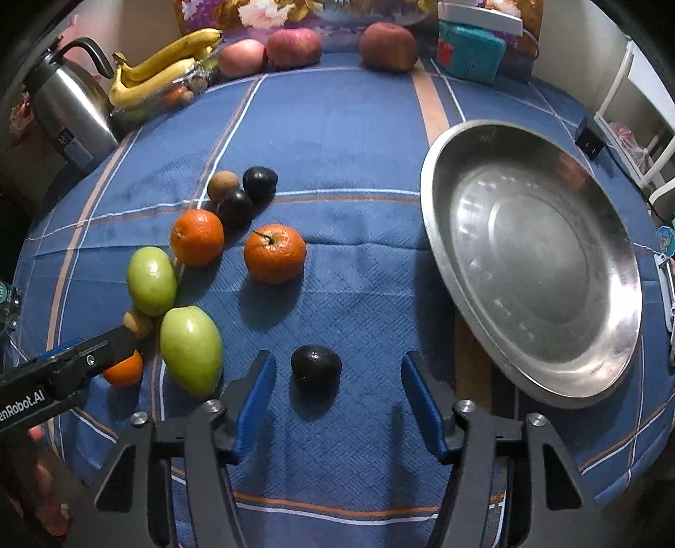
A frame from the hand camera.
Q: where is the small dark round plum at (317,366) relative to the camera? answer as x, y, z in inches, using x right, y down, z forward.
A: -0.4, 1.5, 4.9
